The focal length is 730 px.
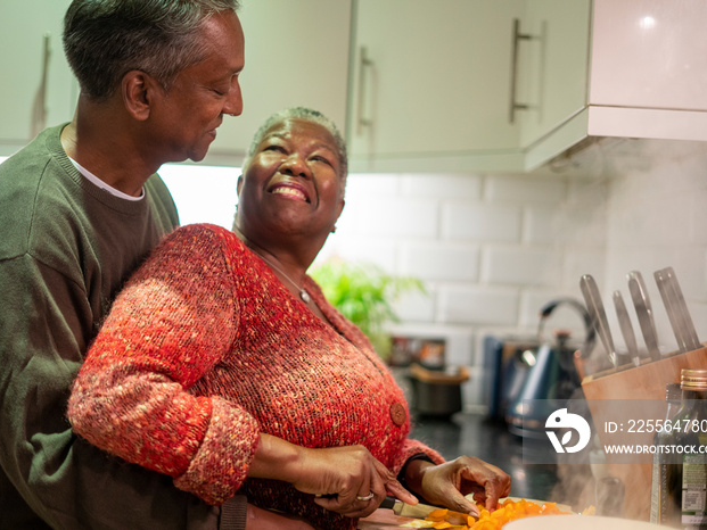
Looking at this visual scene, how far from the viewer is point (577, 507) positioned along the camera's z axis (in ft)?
4.33

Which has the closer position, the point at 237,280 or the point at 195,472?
the point at 195,472

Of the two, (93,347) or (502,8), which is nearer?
(93,347)

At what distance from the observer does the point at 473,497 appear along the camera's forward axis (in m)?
1.16

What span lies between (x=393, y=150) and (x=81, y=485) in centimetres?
135

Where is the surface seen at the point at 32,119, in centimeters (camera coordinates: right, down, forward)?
(-81, -37, 184)

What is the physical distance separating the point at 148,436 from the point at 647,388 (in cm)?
79

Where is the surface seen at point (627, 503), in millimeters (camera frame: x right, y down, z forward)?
(438, 381, 1175)

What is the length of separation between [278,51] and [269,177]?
787 mm

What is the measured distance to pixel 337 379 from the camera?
1.03 meters

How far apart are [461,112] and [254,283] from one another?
1080 millimetres

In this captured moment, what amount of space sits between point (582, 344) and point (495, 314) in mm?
353

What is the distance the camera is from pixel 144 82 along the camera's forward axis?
0.97 meters

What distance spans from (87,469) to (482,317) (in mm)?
1834

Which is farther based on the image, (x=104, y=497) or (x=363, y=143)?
(x=363, y=143)

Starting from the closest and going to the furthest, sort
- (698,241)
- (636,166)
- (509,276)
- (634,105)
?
(634,105) < (698,241) < (636,166) < (509,276)

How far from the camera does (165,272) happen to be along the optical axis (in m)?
0.93

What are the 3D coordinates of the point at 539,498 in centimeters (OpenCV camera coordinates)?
(37, 46, 145)

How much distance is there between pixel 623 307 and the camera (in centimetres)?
127

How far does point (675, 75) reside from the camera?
1.20 m

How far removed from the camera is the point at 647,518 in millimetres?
1141

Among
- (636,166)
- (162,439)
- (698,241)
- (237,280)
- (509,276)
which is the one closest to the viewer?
(162,439)

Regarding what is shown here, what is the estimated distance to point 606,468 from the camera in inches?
50.8
